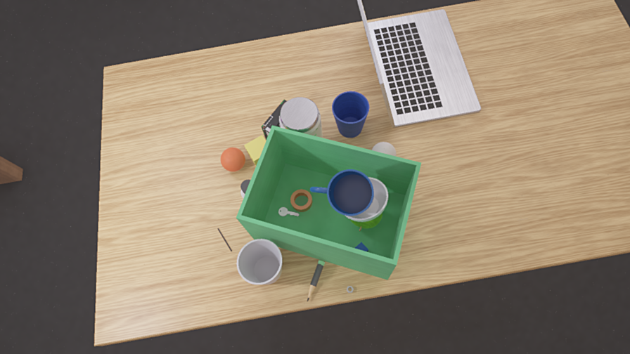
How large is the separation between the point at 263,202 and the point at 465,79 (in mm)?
578

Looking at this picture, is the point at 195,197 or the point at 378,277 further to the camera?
the point at 195,197

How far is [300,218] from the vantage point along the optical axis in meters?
0.948

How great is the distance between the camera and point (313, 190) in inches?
30.26

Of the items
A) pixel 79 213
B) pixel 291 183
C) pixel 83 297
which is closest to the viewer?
pixel 291 183

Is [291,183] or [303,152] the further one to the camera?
[291,183]

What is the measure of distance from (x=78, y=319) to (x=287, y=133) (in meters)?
1.465

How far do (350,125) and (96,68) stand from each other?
185.4 cm

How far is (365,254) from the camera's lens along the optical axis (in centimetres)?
74.2

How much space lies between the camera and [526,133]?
0.993 m

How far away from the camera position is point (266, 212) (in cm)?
95.3

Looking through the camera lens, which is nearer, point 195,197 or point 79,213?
point 195,197

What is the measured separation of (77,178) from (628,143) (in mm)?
2108

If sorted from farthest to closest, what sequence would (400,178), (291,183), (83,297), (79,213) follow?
(79,213), (83,297), (291,183), (400,178)

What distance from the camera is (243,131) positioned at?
1.045m

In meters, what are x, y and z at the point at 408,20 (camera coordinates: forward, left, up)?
(1.125, -0.248, 0.415)

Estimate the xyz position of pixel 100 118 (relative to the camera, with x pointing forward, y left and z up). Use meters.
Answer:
(2.128, 1.072, 0.293)

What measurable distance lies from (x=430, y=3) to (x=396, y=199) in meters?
1.685

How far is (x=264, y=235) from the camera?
85.8cm

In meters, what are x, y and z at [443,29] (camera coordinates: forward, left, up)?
(1.105, -0.333, 0.382)

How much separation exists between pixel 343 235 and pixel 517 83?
57.3cm

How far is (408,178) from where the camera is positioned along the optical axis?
0.866 meters

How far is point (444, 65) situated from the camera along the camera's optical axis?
106.3 cm
